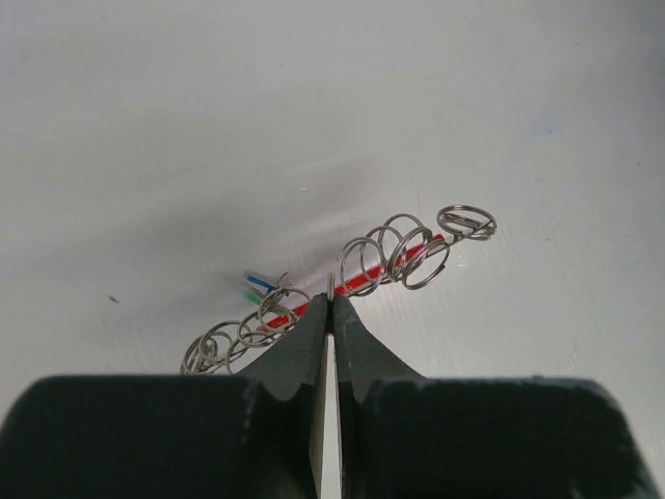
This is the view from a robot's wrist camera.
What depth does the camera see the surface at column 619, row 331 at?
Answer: Roughly 29.7 cm from the viewpoint.
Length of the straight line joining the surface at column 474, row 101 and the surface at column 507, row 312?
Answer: I'd say 14.9 cm.
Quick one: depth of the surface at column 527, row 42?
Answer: The depth is 29.4 cm.
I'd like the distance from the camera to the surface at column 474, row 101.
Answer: Roughly 28.4 cm from the viewpoint.
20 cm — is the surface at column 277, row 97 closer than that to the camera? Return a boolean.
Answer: false
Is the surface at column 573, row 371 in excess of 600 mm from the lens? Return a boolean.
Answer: false
